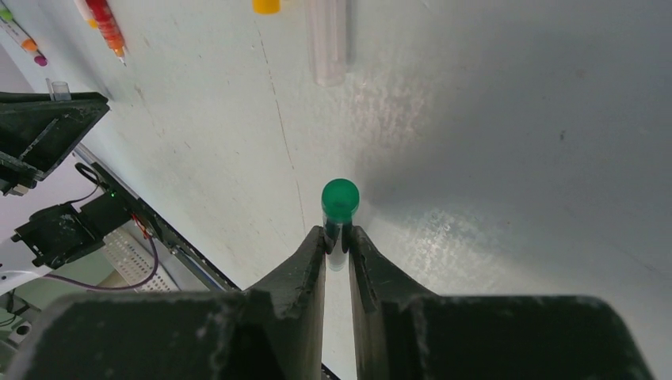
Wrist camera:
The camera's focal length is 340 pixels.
depth reading for the point at column 290, row 252: 24.8 centimeters
sensor-to-point at column 75, row 17 distance: 25.2 centimeters
the point at column 563, row 221 depth: 9.5 centimeters
farther object (the point at column 107, row 263 | the point at column 246, row 248): the point at column 107, row 263
